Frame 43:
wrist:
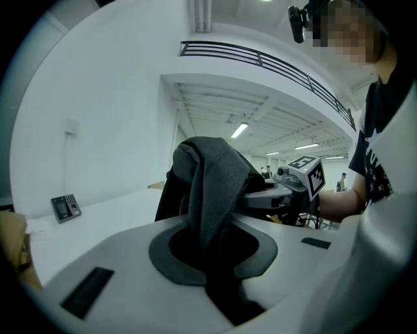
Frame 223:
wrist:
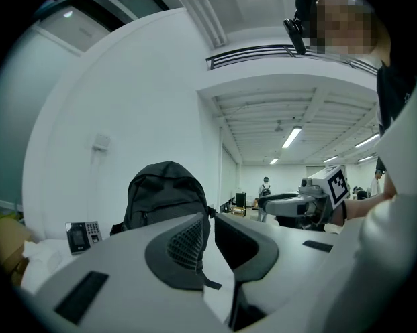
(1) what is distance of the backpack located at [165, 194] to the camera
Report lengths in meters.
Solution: 0.29
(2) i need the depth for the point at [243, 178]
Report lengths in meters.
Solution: 4.95
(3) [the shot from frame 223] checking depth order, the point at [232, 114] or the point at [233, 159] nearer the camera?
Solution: point at [232, 114]
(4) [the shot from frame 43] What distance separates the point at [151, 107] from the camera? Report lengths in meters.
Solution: 1.14
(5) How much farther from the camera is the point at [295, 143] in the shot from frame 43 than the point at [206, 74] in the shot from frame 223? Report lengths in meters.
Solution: 2.75
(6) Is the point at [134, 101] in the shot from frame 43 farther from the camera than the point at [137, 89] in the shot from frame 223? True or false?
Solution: true
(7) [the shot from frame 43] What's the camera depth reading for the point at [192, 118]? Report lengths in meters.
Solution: 3.18
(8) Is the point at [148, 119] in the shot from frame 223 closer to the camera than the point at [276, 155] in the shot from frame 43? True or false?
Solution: true
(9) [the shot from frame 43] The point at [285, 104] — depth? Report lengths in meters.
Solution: 1.69
